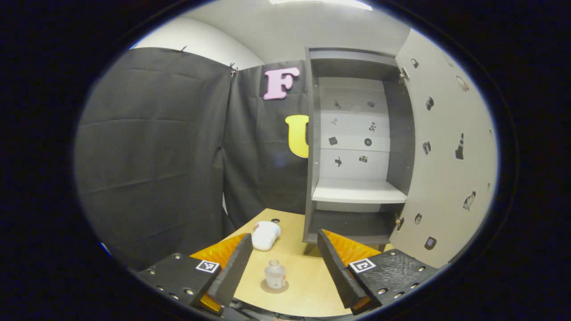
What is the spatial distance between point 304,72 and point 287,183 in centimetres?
91.4

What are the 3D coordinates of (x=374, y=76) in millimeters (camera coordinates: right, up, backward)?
(460, 508, -490)

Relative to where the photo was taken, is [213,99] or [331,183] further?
[213,99]

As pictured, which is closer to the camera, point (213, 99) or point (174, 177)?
point (174, 177)

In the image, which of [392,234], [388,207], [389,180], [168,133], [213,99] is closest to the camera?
[392,234]

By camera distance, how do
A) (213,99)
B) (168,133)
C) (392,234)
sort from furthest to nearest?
1. (213,99)
2. (168,133)
3. (392,234)

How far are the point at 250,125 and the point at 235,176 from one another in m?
0.447

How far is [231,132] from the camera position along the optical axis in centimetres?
99.8

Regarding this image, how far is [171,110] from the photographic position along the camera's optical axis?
2.057 feet

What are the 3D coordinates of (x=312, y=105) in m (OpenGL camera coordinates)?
(0.081, 0.192, -0.382)

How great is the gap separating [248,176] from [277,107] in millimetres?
595

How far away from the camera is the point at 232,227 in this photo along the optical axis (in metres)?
1.075

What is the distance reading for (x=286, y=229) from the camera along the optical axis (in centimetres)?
72.0

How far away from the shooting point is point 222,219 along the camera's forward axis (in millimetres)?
968

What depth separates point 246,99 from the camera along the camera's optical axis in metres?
0.987

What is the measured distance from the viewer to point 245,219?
1.051 meters

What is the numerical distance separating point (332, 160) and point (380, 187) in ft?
0.936

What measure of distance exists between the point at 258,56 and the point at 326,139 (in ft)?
6.969

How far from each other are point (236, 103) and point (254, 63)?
1188 mm

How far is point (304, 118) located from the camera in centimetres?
86.2

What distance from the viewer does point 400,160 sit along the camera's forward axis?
0.438 meters

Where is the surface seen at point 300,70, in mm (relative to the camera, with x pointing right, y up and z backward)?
(120, 778, -840)

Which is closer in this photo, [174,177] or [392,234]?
[392,234]
